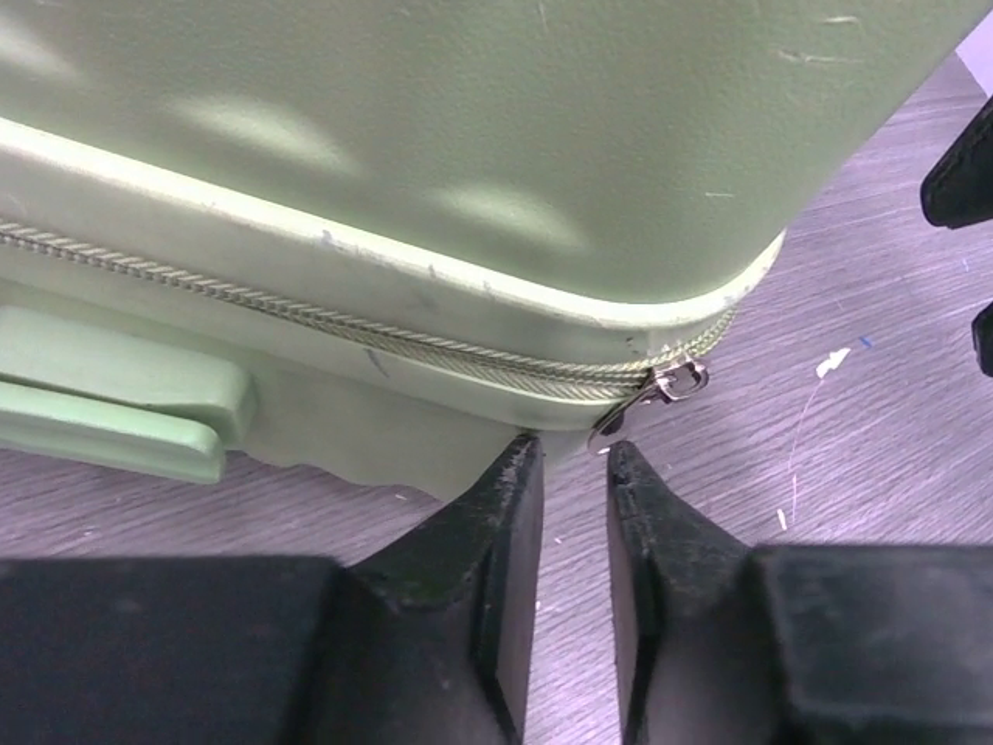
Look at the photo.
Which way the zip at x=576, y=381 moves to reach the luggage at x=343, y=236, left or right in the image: left.
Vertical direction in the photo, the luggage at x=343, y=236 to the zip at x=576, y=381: down.
